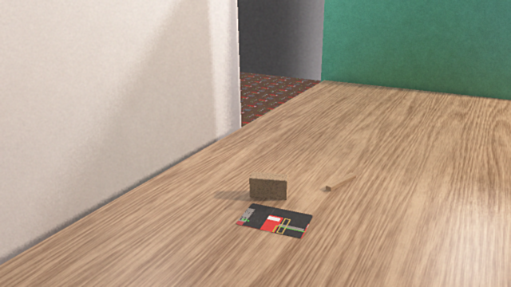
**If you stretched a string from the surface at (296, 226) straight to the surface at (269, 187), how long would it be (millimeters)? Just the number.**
77

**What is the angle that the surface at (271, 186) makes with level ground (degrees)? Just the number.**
90

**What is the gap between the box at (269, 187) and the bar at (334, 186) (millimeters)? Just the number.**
56

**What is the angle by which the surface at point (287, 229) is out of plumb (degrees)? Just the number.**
90

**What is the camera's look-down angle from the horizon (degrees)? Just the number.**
22

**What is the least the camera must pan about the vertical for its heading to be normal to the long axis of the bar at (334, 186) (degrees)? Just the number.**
41

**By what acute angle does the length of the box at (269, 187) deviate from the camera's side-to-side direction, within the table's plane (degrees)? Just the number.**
11

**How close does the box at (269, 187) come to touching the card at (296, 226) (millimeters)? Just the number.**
16

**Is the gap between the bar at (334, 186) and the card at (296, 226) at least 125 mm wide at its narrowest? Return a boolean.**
False

